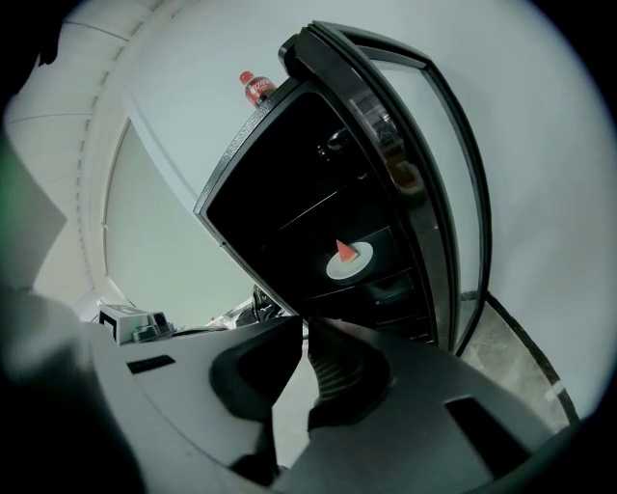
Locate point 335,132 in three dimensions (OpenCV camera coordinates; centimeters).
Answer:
(4.1, -16.8, 18.1)

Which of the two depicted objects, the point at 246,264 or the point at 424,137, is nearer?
the point at 424,137

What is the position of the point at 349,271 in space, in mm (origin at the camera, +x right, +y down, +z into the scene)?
(115, 70, 397)

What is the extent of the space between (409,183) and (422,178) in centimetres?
1.7

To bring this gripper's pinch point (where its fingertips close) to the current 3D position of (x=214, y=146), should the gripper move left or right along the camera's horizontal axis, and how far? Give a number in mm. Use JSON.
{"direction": "left", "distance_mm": 405}

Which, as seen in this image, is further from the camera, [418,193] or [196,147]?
[196,147]

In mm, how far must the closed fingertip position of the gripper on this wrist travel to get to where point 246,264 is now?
278

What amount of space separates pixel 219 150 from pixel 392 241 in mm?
830

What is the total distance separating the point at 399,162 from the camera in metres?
0.12

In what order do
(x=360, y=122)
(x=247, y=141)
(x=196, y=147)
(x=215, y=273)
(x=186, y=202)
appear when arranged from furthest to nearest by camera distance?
(x=215, y=273)
(x=186, y=202)
(x=196, y=147)
(x=247, y=141)
(x=360, y=122)

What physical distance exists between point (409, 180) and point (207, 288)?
4.763ft

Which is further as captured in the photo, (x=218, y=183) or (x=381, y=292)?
(x=381, y=292)

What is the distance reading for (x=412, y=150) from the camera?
0.10m

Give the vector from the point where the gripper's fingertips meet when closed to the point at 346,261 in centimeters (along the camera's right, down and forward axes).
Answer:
(12.4, -0.6, 32.8)

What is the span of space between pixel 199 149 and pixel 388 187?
0.80 metres

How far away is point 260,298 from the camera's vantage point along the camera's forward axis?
931mm

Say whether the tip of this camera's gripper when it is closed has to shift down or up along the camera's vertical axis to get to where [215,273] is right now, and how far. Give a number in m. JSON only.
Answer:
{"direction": "down", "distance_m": 0.153}

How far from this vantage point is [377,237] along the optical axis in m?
0.55

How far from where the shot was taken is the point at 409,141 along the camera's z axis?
10.0cm

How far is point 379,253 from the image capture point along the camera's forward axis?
1.908ft

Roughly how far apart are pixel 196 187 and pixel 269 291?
0.68 meters

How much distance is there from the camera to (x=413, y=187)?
0.431 feet

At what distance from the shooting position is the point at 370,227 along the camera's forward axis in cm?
53.3

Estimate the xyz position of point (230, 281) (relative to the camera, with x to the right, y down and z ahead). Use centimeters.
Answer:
(-58.4, 26.2, 101.0)

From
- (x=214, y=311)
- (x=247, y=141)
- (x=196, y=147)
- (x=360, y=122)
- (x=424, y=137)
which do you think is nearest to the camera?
(x=424, y=137)

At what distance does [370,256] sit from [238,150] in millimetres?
388

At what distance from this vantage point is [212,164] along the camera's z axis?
0.55 m
